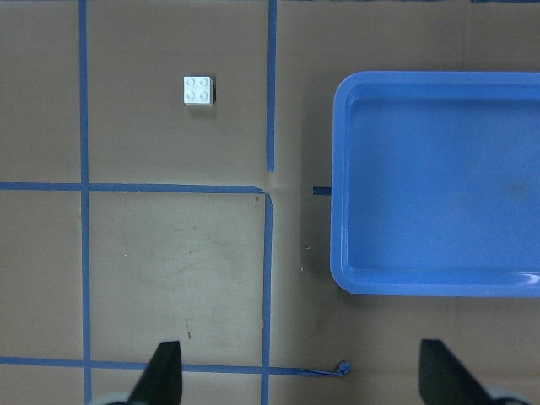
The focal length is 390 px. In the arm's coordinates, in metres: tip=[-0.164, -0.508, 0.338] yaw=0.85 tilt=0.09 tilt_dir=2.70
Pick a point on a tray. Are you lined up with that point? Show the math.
Tray: pixel (435, 164)
Spot straight below the gripper: (290, 240)
Gap right in the image: about 0.184 m
Gap up in the image: about 0.094 m
Image right, in the arm's axes = (cos(yaw), sin(yaw)) = (cos(0.85), sin(0.85)) = (0.660, 0.751)
Image up, in the arm's axes = (-sin(yaw), cos(yaw)) = (-0.751, 0.660)
Move = gap right * image right + gap up * image up = 0.184 * (0.660, 0.751) + 0.094 * (-0.751, 0.660) = (0.051, 0.200) m
Goal = tip + move = (-0.164, -0.508) + (0.051, 0.200) = (-0.113, -0.308) m
Length of the move = sqrt(0.051^2 + 0.200^2) = 0.206 m
Lined up (within 0.02 m)? 0.206 >= 0.02, so no
